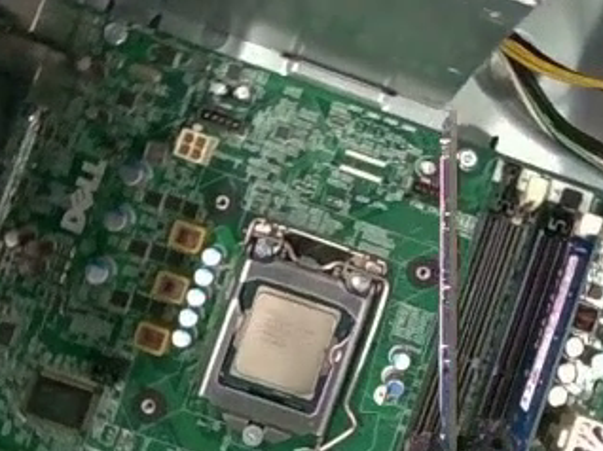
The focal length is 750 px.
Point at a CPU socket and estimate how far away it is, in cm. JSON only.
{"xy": [308, 294], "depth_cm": 26.1}
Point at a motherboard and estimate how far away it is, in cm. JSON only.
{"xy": [177, 351], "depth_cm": 26.3}
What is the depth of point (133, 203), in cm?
26.4
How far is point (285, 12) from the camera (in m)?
0.207
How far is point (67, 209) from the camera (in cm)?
26.2
